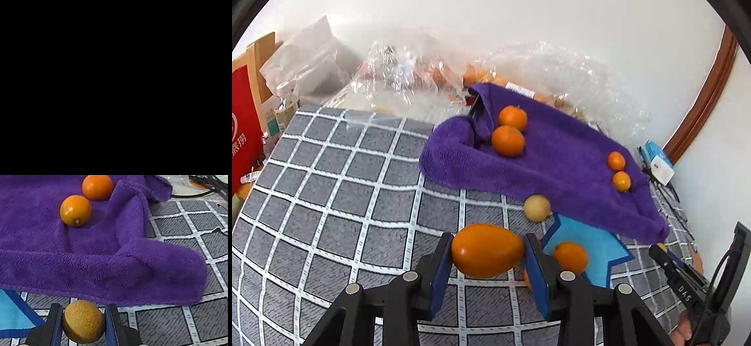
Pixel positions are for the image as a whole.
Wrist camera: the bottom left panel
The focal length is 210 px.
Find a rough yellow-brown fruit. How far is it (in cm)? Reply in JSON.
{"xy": [83, 322], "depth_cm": 10.2}
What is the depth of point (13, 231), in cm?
22.7
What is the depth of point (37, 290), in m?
0.164
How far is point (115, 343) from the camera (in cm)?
8.1
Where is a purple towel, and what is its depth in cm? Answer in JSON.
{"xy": [25, 236], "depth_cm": 21.8}
